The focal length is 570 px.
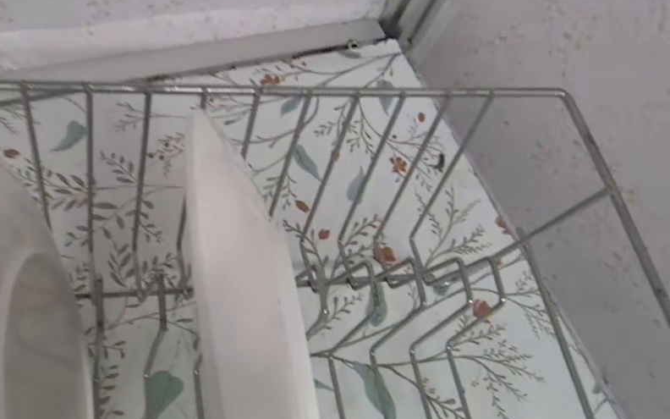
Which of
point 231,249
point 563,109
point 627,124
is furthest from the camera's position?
point 563,109

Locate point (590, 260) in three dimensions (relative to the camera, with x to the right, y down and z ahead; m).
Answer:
(0.186, 0.039, 0.468)

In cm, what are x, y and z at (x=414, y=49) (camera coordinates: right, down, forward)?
(6.4, -13.2, 55.2)

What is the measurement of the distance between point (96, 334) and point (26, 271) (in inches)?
4.91

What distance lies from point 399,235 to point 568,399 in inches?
5.71

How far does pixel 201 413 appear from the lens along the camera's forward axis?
0.915 feet

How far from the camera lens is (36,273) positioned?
185 millimetres

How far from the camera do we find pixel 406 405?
34.4 cm

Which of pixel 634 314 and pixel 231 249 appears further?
pixel 634 314

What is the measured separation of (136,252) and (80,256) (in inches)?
1.28

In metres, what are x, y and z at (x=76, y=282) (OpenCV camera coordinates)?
(-0.147, 0.039, 0.299)

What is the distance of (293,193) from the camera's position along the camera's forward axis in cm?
39.1

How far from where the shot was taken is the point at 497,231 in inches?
17.40

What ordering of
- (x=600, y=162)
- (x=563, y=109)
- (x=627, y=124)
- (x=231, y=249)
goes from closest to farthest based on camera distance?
(x=231, y=249)
(x=600, y=162)
(x=627, y=124)
(x=563, y=109)

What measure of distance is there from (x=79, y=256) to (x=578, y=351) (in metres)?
0.335

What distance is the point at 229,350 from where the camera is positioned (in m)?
0.127

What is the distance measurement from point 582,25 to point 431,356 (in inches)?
9.49

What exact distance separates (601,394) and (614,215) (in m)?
0.120

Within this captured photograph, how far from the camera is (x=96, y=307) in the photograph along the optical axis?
0.294 m

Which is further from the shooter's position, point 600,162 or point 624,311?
point 624,311

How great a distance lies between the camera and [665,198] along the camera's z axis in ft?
1.374

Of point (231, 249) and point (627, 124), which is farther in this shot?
point (627, 124)

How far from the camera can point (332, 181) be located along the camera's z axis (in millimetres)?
407
